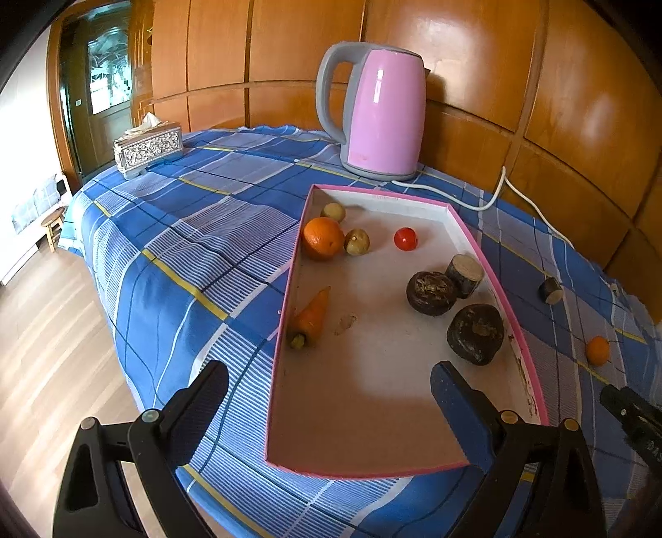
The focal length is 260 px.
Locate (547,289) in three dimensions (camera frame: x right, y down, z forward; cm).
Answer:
(28.1, 0.1, 23.7)

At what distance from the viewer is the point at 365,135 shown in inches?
13.91

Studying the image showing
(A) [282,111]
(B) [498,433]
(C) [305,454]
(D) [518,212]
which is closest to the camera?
(B) [498,433]

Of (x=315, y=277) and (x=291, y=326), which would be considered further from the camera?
(x=315, y=277)

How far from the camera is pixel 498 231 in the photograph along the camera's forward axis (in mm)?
342

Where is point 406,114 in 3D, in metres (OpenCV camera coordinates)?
(0.123, -0.275, 0.320)

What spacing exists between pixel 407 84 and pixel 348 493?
1.601 feet

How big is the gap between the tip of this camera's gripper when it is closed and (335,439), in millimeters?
56

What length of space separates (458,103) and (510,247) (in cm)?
33.4

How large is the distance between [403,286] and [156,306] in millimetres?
234

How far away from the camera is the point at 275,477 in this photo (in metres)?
0.138

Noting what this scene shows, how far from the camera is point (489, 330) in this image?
16.4 cm

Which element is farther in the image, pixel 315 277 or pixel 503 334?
pixel 315 277

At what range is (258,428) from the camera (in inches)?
5.97

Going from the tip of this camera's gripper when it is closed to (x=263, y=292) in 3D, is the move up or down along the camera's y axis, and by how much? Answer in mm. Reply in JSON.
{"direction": "up", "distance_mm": 31}

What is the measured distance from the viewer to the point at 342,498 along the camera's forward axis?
125 millimetres

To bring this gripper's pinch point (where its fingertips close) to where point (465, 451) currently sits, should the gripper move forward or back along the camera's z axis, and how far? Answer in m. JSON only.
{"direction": "back", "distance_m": 0.064}

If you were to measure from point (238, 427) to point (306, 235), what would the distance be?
6.55 inches

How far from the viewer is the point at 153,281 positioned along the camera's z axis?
0.213 meters

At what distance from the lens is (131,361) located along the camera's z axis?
0.739ft

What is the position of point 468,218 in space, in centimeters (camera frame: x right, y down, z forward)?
(21.9, -10.9, 34.5)

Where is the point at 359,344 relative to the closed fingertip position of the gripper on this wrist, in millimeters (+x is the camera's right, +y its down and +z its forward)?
(22, 6, 52)

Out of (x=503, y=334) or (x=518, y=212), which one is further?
(x=518, y=212)

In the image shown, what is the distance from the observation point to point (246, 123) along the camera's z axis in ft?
2.229

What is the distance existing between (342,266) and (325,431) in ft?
0.487

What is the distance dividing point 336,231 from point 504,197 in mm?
474

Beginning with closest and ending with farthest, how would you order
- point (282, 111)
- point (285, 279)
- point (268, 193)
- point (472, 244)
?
point (285, 279)
point (472, 244)
point (268, 193)
point (282, 111)
